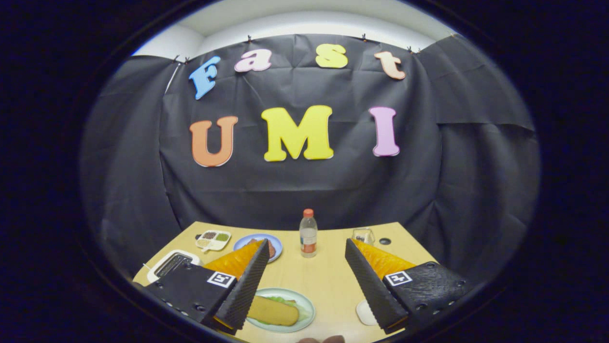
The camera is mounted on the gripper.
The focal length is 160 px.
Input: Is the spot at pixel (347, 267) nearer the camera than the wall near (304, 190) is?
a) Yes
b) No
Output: a
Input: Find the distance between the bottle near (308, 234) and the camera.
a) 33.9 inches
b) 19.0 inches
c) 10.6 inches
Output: b
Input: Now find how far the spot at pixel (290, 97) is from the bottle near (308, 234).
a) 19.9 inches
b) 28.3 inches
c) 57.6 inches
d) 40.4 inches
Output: b
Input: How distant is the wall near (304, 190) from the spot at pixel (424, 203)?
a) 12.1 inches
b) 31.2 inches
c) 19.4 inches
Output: b
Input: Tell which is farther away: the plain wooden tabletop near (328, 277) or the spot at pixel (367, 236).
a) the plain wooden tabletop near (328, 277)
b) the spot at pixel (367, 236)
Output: b
